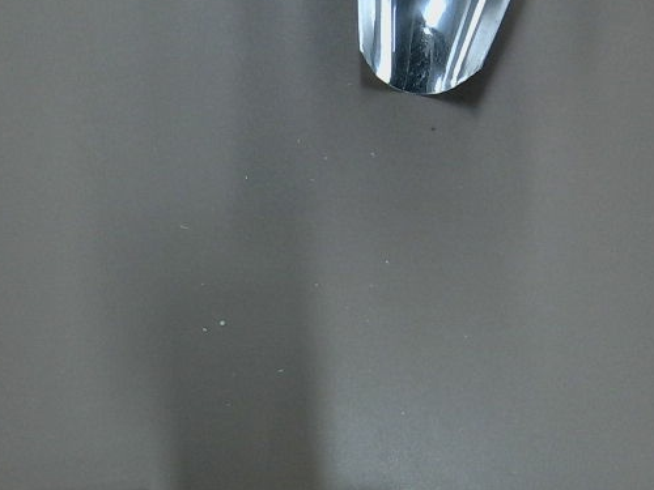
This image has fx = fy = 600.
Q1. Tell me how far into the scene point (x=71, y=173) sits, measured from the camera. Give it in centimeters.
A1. About 36.8 centimeters.

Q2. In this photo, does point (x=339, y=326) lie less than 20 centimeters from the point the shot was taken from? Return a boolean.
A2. false

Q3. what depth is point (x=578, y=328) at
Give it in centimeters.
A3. 34.4 centimeters from the camera.

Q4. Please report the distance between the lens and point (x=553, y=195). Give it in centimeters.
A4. Roughly 34.5 centimeters from the viewpoint.

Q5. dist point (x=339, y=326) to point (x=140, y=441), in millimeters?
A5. My estimate is 137 millimeters.

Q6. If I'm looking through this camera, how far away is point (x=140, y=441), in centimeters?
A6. 36.3 centimeters from the camera.

